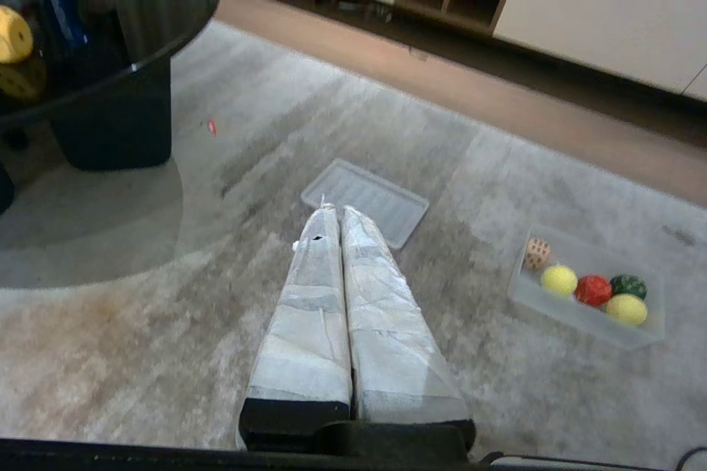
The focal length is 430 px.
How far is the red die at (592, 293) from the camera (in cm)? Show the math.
True size ~ 6.4 cm
Edges: (589, 305), (599, 275)
Size in the image = sqrt((599 - 589)**2 + (305 - 275)**2) = 32 px
Depth = focal length * true size / size in the image = 430 * 6.4 / 32 = 86.0 cm
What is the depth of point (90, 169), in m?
1.038
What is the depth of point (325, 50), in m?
1.523
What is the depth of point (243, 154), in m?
1.118
